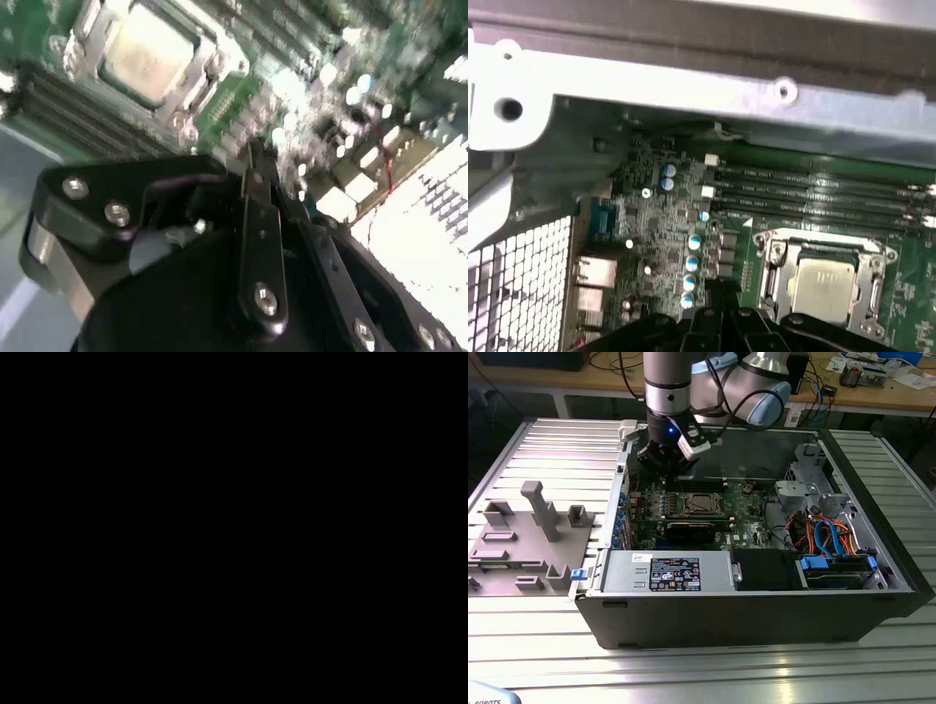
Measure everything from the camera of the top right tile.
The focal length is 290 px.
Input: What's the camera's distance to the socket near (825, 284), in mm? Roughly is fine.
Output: 200 millimetres.
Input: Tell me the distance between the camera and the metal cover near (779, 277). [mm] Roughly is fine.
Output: 202 millimetres.
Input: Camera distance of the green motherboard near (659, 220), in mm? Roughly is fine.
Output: 205 millimetres.
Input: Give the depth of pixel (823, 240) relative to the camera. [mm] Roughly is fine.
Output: 203 millimetres.
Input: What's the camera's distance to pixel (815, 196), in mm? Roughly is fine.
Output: 202 millimetres.
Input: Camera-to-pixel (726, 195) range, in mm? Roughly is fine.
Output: 203 millimetres.
